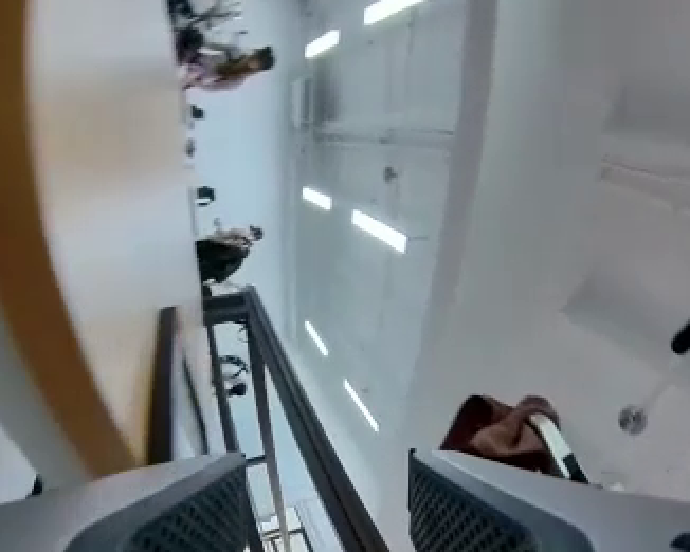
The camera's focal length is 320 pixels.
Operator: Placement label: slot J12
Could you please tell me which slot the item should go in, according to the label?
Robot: Slot J12
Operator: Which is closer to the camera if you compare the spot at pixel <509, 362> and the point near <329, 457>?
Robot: The point near <329, 457>
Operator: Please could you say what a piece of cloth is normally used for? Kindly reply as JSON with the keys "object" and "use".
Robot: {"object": "cloth", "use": "wiping or drying surfaces"}
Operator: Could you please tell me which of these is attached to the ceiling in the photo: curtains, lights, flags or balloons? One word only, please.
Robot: Lights
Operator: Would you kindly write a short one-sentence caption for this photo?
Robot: A sideways view of a bright indoor room with people in the background, seen past the jaws of a gripper.
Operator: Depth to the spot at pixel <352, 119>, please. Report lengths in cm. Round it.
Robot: 523 centimetres
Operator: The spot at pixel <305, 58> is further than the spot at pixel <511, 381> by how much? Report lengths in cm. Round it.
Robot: 295 centimetres
